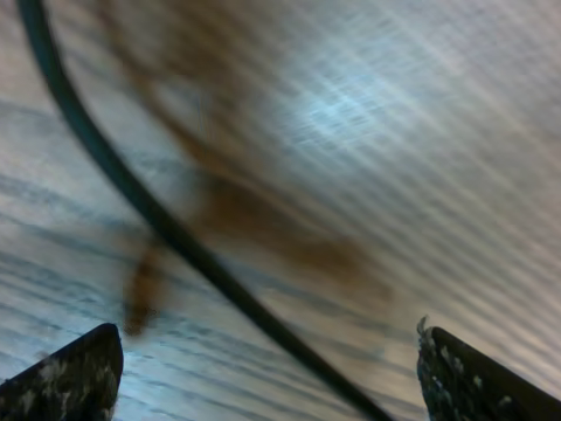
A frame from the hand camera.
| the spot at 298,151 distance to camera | 9.7 centimeters |
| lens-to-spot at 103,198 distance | 9.3 centimeters |
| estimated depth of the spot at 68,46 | 8.4 centimeters |
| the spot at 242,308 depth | 10.5 centimeters |
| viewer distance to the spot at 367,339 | 11.3 centimeters |
